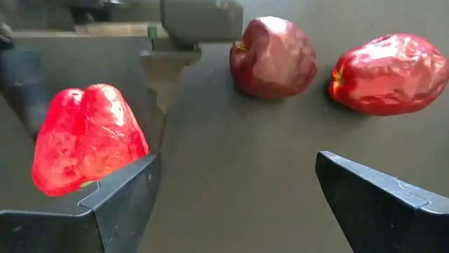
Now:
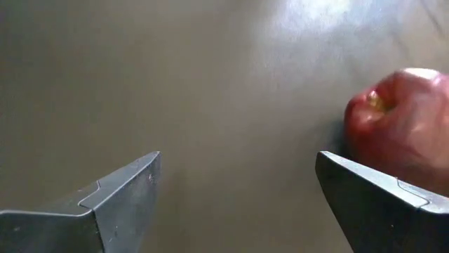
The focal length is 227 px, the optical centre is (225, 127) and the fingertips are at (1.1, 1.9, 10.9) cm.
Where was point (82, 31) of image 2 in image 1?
out of view
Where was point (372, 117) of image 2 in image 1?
[241, 57]
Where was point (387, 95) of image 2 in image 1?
[247, 39]
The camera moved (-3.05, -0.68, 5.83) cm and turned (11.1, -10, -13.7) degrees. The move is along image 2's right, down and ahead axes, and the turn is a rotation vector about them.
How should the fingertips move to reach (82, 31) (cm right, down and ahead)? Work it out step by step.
In image 1: out of view, so can't triangulate
Estimated depth ≈ 20.4 cm
Right of the camera ≈ -13.0 cm
Down from the camera ≈ -8.7 cm
From the fingertips = (right, down, depth) - fingertips = (-13.0, -8.7, 20.4) - (1.1, 1.9, 10.9) = (-14.1, -10.6, 9.5) cm
Would closing now pinch that exact spot? no
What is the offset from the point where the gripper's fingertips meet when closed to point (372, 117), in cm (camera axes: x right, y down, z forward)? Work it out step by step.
In image 1: (241, 57)
Lens distortion: small
Without the rotation = (241, 57) rotated by (-11.1, 10, 13.7) degrees = (291, 112)
Shift in x = 291 - 372 = -81 px
Pixels from centre = 291 - 225 = 66 px
Depth = (focal length * move right - pixels from centre * move ahead) / shift = (227 * (-3.05) - 66 * 5.83) / (-81) = (-692.35 - 384.78) / (-81) = -1077.13 / (-81) = 13.3 cm
Right of the camera = (x - centre x) * depth / focal length = (372 - 225) * 13.3 / 227 = 8.6 cm
Down from the camera = (y - centre y) * depth / focal length = (117 - 127) * 13.3 / 227 = -0.6 cm
From the fingertips = (right, down, depth) - fingertips = (8.6, -0.6, 13.3) - (1.1, 1.9, 10.9) = (7.5, -2.5, 2.4) cm
Would closing now pinch that exact spot? no
